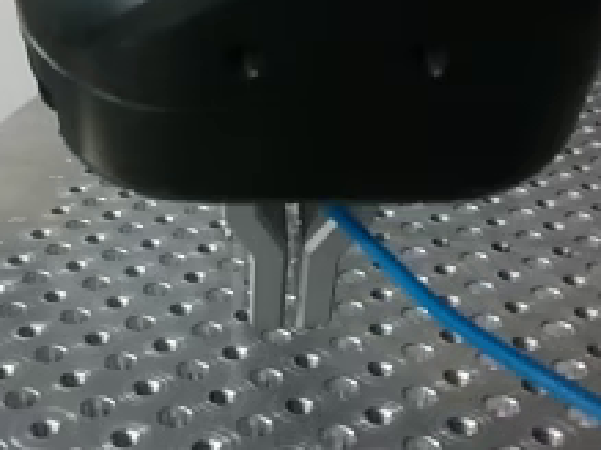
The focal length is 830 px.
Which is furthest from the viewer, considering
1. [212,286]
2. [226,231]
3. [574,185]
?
[574,185]

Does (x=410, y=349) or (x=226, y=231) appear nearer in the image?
(x=410, y=349)

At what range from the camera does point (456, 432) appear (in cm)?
20.8

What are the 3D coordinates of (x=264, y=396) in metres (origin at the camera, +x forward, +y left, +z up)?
(0.214, 0.009, -0.044)

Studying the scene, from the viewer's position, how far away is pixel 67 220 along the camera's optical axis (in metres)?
0.299

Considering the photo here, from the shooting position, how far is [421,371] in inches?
8.97

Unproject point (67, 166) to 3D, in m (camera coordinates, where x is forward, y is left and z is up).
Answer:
(0.348, 0.099, 0.025)

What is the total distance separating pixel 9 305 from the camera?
247 mm

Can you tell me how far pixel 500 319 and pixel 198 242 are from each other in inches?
4.08

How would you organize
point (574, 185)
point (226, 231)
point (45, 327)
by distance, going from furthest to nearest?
1. point (574, 185)
2. point (226, 231)
3. point (45, 327)

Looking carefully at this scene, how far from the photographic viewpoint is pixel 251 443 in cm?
19.7

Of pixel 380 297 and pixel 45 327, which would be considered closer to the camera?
pixel 45 327

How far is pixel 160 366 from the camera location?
222mm

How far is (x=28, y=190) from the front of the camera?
0.323 meters

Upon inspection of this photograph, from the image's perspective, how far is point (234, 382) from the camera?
0.218 m

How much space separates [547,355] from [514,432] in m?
0.039

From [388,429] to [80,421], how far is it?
0.248 ft

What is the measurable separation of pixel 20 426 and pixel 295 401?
69 mm

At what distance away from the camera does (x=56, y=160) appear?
351mm

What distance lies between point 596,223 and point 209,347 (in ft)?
0.532

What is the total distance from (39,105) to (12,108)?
95.7cm

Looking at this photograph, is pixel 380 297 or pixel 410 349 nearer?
pixel 410 349

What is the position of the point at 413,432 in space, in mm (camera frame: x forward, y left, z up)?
(205, -27, -51)
